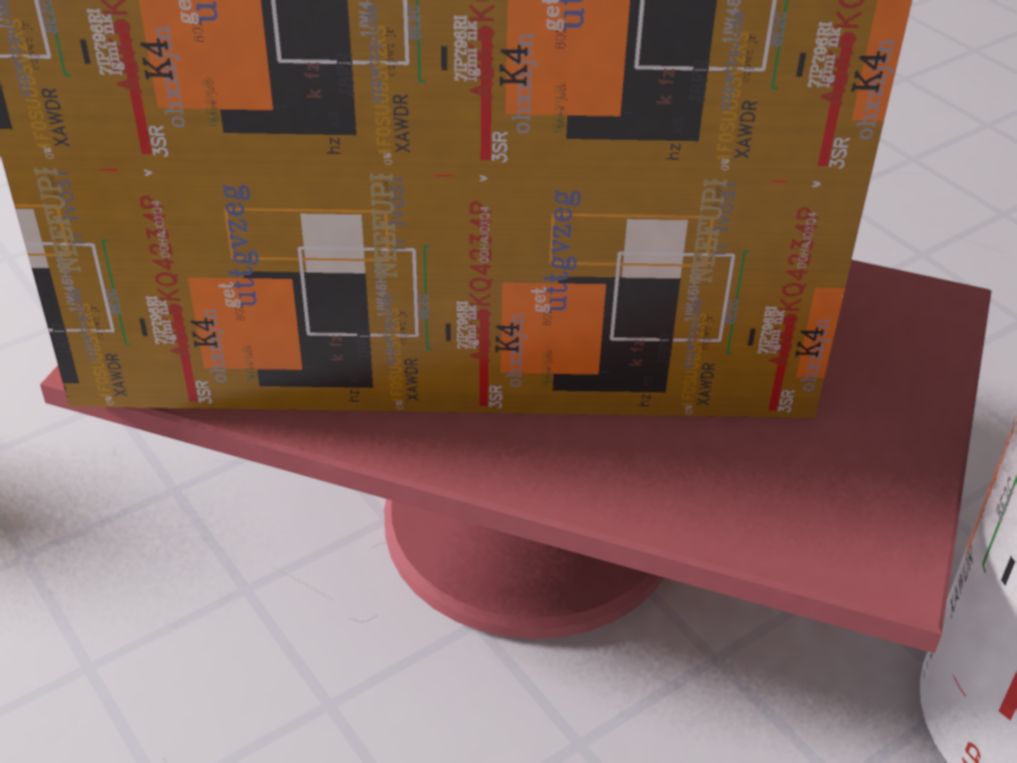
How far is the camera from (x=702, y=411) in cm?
30.4

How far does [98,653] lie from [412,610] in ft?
0.260

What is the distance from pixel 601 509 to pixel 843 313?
3.61 inches

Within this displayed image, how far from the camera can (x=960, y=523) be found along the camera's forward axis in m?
0.378

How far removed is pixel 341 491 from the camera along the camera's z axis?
0.382m

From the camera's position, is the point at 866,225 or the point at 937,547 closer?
the point at 937,547

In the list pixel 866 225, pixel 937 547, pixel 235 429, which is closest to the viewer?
pixel 937 547

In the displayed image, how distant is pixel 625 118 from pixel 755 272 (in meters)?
0.046

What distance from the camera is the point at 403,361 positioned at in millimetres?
294

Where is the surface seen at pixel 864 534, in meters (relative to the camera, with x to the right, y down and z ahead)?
(0.074, 0.032, 0.281)

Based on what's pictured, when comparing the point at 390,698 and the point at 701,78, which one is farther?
the point at 390,698

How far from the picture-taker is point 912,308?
0.337 m

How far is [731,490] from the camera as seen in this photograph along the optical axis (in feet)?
0.950

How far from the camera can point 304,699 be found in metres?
0.331

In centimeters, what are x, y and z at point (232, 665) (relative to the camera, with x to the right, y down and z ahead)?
(-6.9, 7.1, 33.8)

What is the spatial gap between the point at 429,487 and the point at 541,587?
7.1 centimetres

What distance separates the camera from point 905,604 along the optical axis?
0.878ft

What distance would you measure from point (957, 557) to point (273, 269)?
0.205 m

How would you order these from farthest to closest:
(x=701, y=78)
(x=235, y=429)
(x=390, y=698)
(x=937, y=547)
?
(x=390, y=698)
(x=235, y=429)
(x=937, y=547)
(x=701, y=78)

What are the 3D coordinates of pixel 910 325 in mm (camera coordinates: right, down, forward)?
(98, -14, 332)

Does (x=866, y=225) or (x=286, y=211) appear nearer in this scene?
(x=286, y=211)

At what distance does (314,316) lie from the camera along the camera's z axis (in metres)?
0.286

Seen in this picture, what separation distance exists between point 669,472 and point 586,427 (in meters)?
0.022
